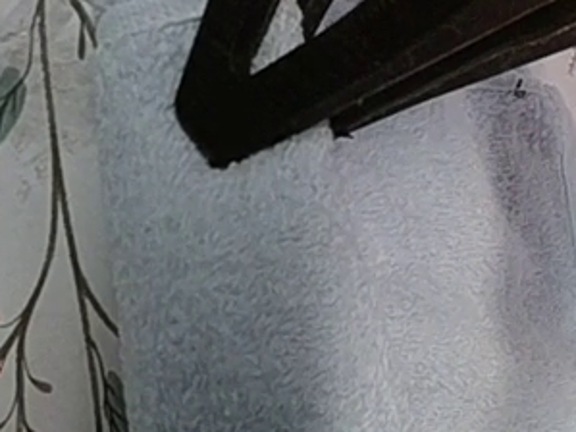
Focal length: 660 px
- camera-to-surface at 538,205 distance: 208 millimetres
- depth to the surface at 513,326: 193 millimetres
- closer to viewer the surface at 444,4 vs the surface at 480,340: The surface at 444,4
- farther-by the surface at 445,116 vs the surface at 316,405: 71 millimetres
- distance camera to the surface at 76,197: 127 millimetres
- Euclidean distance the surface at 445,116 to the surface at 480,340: 64 millimetres
